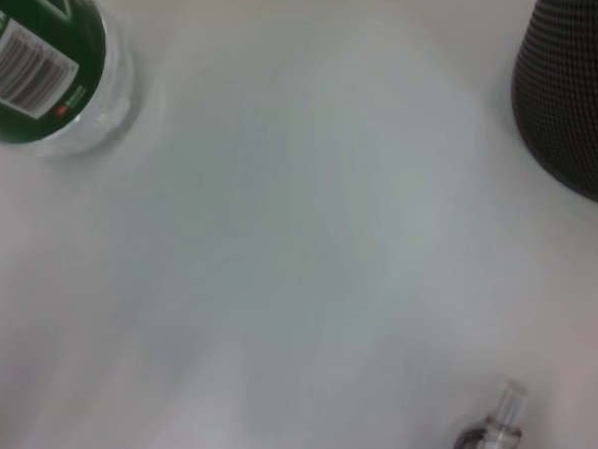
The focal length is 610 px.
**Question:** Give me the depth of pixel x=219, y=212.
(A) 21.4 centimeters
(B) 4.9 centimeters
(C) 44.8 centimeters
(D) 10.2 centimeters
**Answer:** (A)

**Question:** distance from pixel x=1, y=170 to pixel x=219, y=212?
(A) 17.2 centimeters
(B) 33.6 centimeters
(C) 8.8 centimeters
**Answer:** (C)

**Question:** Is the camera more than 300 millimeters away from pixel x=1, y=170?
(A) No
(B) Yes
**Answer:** (A)

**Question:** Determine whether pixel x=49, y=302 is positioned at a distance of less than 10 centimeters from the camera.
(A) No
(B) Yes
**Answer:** (A)

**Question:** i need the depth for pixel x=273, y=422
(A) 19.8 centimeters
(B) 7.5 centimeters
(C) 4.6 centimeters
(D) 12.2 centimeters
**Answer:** (A)

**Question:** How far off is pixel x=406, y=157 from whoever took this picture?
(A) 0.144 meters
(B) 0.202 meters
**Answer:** (B)

